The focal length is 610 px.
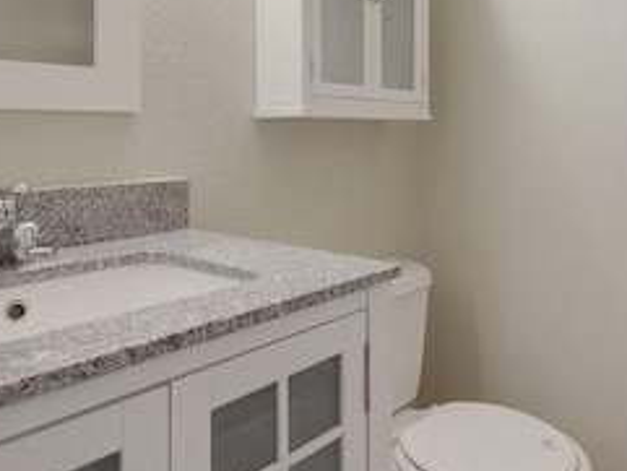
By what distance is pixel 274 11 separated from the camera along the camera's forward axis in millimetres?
1322

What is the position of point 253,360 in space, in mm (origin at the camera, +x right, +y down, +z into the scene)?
(-60, 140, 787)

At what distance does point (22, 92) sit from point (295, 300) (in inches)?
24.3

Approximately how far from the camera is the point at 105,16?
1142 mm

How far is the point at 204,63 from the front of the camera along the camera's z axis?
1.30 metres

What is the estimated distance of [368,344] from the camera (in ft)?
3.08

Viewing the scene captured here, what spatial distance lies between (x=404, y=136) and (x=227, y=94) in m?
0.63

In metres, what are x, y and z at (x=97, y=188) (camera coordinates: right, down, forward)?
(-0.37, -0.10, 1.17)

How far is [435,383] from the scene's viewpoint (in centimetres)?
191

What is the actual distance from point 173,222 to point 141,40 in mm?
358

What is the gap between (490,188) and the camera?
1.66 metres

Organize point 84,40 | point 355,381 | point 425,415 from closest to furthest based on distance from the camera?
point 355,381 < point 84,40 < point 425,415

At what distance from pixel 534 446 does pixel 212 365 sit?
830 mm

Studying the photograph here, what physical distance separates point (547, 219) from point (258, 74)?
0.82 meters

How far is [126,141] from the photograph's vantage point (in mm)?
1220

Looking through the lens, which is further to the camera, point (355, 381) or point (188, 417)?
point (355, 381)

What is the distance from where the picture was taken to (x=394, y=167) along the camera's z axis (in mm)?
1761

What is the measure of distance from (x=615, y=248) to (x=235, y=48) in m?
1.02

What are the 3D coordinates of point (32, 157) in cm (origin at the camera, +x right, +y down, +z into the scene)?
(-46, -15, 112)

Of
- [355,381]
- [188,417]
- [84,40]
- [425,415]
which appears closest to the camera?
[188,417]

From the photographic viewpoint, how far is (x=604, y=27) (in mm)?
1349

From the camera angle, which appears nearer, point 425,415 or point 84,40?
point 84,40

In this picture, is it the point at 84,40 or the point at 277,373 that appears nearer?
the point at 277,373
